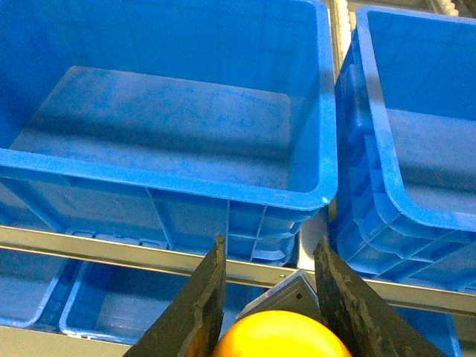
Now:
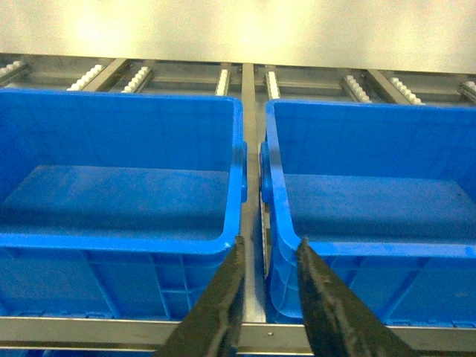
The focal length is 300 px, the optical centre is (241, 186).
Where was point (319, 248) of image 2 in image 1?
[436, 219]
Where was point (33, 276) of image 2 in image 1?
[89, 203]
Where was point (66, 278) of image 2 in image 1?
[125, 209]
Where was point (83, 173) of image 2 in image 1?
[123, 80]
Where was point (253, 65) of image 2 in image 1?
out of view
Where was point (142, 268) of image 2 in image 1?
[213, 211]
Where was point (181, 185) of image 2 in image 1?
[234, 105]
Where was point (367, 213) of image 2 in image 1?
[443, 161]
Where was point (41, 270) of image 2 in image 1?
[98, 199]
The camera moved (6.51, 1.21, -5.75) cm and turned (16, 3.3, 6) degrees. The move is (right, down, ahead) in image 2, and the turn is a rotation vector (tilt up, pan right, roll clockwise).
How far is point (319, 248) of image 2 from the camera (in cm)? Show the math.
Match in image 1: (436, 219)
Lens distortion: small
Without the rotation = (436, 219) rotated by (-16, -3.3, -6) degrees = (430, 285)
Parallax in x = 430 - 319 = 111 px
Pixels from centre = 430 - 241 = 189 px
Depth = (focal length × move right - pixels from centre × move ahead) / parallax = (300 × 6.51 - 189 × (-5.75)) / 111 = (1953 - (-1086.75)) / 111 = 3039.75 / 111 = 27.4 cm
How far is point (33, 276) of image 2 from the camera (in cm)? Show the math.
Match in image 1: (89, 203)
Lens distortion: small
Without the rotation = (89, 203) rotated by (-16, -3.3, -6) degrees = (63, 312)
Parallax in y = 312 - 276 = 36 px
Pixels from centre = 312 - 186 = 126 px
Depth = (focal length × move down - pixels from centre × move ahead) / parallax = (300 × 1.21 - 126 × (-5.75)) / 36 = (363 - (-724.5)) / 36 = 1087.5 / 36 = 30.2 cm
